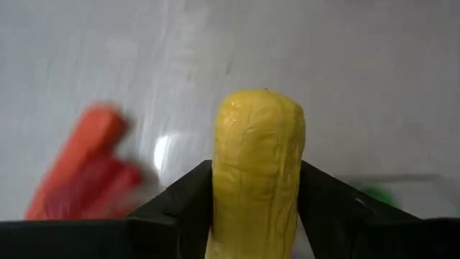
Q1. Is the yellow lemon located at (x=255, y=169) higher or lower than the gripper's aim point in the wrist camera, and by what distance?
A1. 1.5 cm up

